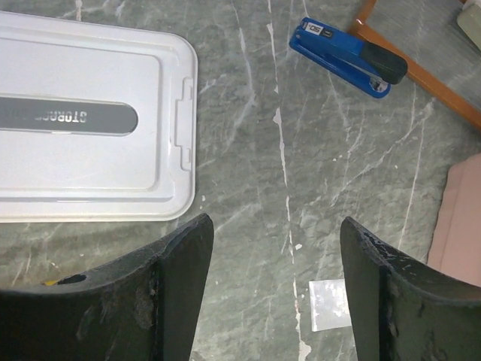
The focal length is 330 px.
Measured sideways from the fingers, the position of the white lid is 22.4 cm to the left.
In the gripper's forward direction, the gap from the tips to the packet measures 5.8 cm.
Measured against the claw, the packet lies right.
Only counting the approach direction, the white lid is forward of the fingertip plane by 17.7 cm.
